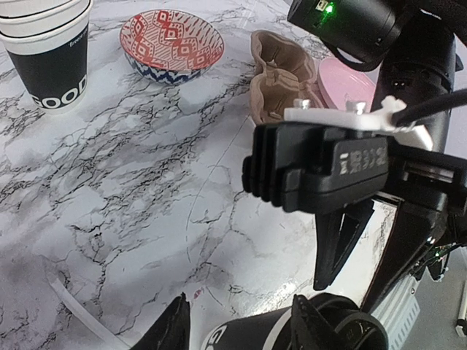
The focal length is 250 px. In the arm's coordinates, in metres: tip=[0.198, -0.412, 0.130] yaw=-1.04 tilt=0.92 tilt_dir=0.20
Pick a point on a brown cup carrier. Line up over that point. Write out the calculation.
Brown cup carrier: pixel (284, 79)
Where the gripper would land: (186, 295)
Error right in the image: about 0.096 m
Error up in the image: about 0.243 m
Image right, in the arm's axes = (cos(yaw), sin(yaw)) = (cos(-1.04), sin(-1.04)) = (0.506, -0.862)
Image up, in the arm's axes = (-sin(yaw), cos(yaw)) = (0.862, 0.506)
Move = error right * image right + error up * image up = 0.096 * (0.506, -0.862) + 0.243 * (0.862, 0.506) = (0.258, 0.040) m
Target = tip + move = (0.198, -0.412) + (0.258, 0.040) = (0.456, -0.372) m
Distance to move = sqrt(0.258^2 + 0.040^2) = 0.261 m
Already lined up (within 0.02 m)? 0.261 >= 0.02, so no
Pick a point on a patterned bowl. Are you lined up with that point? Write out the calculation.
Patterned bowl: pixel (171, 47)
Where the gripper would land: (186, 295)
Error right in the image: about -0.048 m
Error up in the image: about 0.282 m
Image right, in the arm's axes = (cos(yaw), sin(yaw)) = (cos(-1.04), sin(-1.04)) = (0.506, -0.862)
Image up, in the arm's axes = (-sin(yaw), cos(yaw)) = (0.862, 0.506)
Move = error right * image right + error up * image up = -0.048 * (0.506, -0.862) + 0.282 * (0.862, 0.506) = (0.219, 0.184) m
Target = tip + move = (0.198, -0.412) + (0.219, 0.184) = (0.417, -0.228) m
Distance to move = sqrt(0.219^2 + 0.184^2) = 0.286 m
Lined up (within 0.02 m)? 0.286 >= 0.02, so no
